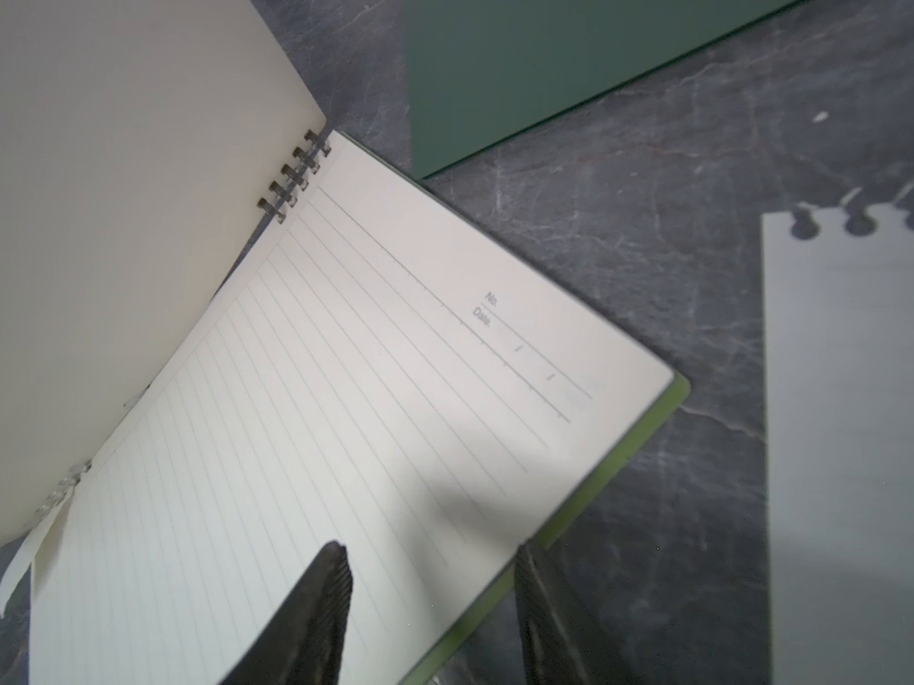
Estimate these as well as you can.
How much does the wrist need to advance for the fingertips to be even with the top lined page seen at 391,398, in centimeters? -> 4.6 centimeters
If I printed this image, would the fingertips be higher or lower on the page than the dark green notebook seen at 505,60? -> lower
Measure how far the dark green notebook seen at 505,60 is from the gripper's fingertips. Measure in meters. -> 0.172 meters
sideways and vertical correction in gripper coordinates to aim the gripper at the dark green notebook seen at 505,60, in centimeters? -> right by 2.9 centimeters, then up by 11.4 centimeters
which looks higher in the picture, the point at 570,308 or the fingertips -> the point at 570,308
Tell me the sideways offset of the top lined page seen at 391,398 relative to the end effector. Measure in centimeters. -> left by 1.5 centimeters
